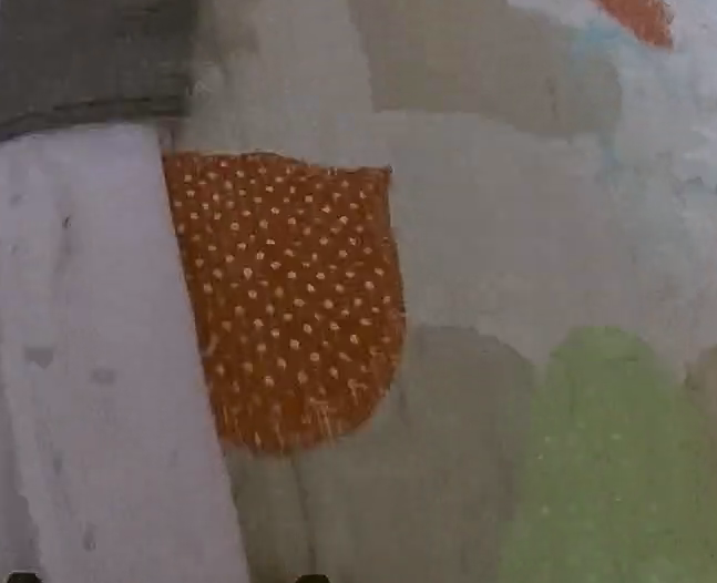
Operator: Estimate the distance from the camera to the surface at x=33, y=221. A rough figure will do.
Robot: around 15 centimetres
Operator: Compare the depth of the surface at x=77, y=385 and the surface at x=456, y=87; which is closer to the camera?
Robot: the surface at x=77, y=385
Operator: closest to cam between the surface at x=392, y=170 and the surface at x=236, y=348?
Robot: the surface at x=236, y=348
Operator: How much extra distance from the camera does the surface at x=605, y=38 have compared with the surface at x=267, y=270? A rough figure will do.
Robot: around 11 centimetres
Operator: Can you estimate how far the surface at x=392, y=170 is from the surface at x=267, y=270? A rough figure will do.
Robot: around 5 centimetres
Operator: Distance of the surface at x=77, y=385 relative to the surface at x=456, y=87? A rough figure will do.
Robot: around 16 centimetres
